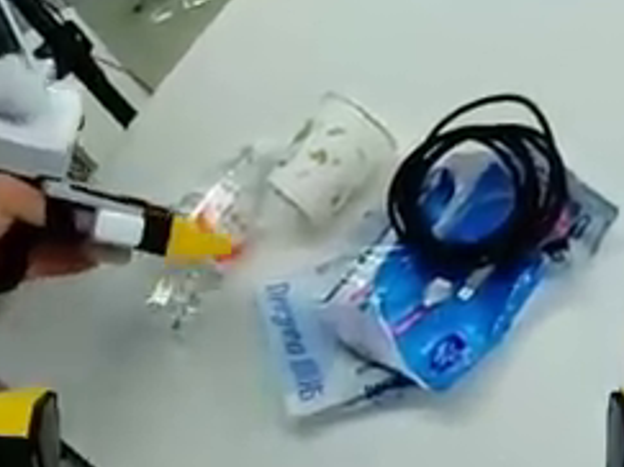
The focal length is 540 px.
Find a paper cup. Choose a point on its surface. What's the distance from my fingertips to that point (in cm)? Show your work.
Where the fingertips would meet: at (362, 378), depth ≈ 12.8 cm
Paper cup: at (340, 147), depth ≈ 36.9 cm
Forward = object depth - fingertip depth = 36.9 - 12.8 = 24.1 cm
Right of the fingertips ≈ 0.4 cm
Down from the fingertips ≈ -6.2 cm
Total distance = sqrt(forward^2 + right^2 + down^2) = sqrt(24.1^2 + 0.4^2 + (-6.2)^2) = 24.9 cm
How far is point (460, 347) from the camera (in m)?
0.25
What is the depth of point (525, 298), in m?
0.26
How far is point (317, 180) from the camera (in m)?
0.37
